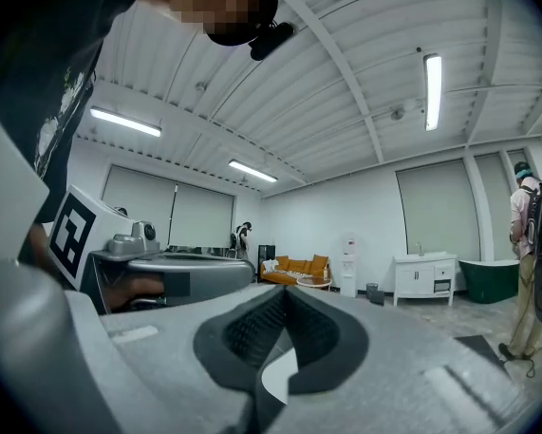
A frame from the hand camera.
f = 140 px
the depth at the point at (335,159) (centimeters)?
303.9 cm
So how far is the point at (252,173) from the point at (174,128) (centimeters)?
180.2 cm
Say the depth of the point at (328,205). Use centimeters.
361.8 cm
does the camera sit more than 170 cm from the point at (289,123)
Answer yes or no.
yes
